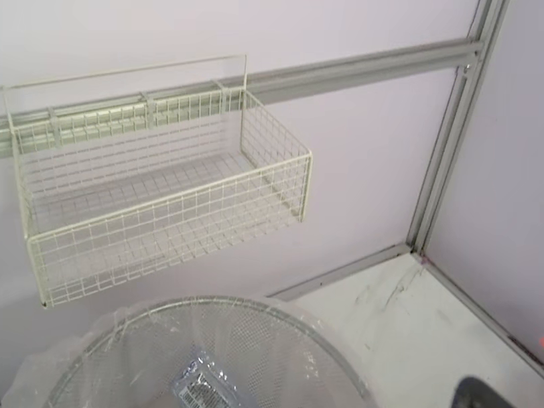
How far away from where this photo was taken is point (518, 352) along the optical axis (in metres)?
0.836

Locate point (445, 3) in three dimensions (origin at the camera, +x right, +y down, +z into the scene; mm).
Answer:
(255, -283, 675)

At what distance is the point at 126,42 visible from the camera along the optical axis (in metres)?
0.448

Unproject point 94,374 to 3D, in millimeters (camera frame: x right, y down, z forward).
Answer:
(-147, 128, 374)

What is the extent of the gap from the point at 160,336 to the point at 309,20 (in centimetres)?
38.7

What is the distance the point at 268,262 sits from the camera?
0.791 meters

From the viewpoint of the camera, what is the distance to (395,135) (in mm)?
784

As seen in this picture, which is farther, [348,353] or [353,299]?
[353,299]

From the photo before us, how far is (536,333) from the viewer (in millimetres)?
840

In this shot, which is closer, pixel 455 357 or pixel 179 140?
pixel 179 140

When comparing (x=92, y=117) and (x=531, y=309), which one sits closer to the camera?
(x=92, y=117)

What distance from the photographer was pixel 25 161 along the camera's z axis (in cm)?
45.3

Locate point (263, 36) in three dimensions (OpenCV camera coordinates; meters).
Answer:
(-0.012, -0.193, 0.536)

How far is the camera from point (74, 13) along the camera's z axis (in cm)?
40.6

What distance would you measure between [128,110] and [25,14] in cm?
13.6

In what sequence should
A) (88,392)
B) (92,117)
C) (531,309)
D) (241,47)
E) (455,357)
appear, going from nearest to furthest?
(88,392) < (92,117) < (241,47) < (455,357) < (531,309)

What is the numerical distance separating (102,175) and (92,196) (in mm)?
29

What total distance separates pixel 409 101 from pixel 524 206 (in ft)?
0.808

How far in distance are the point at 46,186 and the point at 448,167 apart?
0.703 m

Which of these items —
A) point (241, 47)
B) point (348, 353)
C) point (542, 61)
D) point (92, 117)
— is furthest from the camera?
point (542, 61)

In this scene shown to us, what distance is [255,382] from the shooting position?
46.9cm

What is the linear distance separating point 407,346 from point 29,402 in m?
0.604

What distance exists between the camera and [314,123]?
2.185 feet
